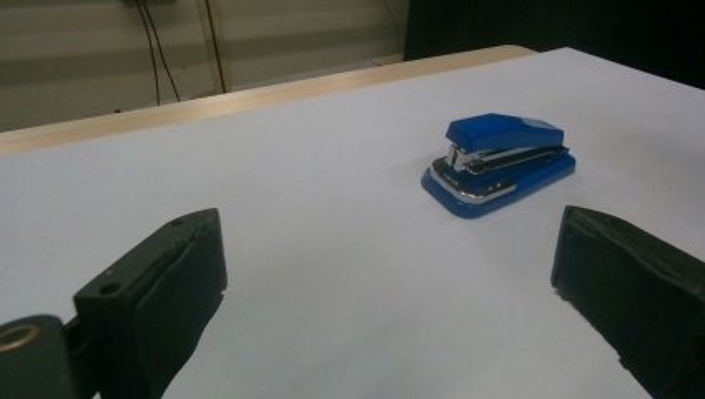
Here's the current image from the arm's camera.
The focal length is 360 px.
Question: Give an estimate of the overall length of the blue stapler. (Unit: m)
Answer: ~0.116 meters.

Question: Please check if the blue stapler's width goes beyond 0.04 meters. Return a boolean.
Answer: True

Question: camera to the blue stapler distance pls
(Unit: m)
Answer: ~0.271 meters.

